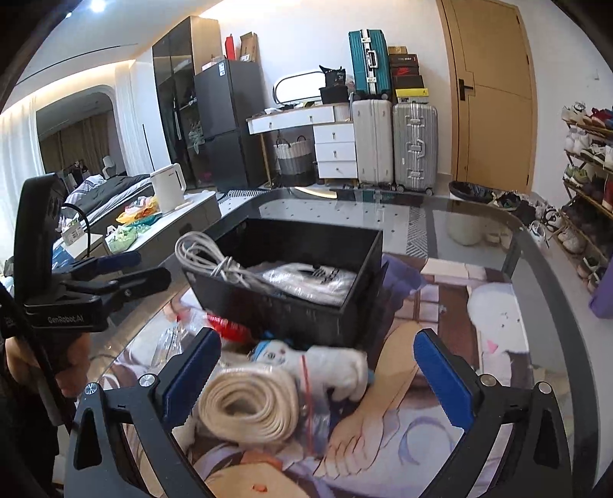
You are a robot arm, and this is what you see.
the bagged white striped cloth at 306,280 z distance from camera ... 23.9 cm
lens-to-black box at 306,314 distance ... 16.1 cm
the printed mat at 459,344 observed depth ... 18.7 cm
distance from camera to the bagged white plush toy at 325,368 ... 15.2 cm
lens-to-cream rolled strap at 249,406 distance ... 14.1 cm
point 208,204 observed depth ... 105.5 cm
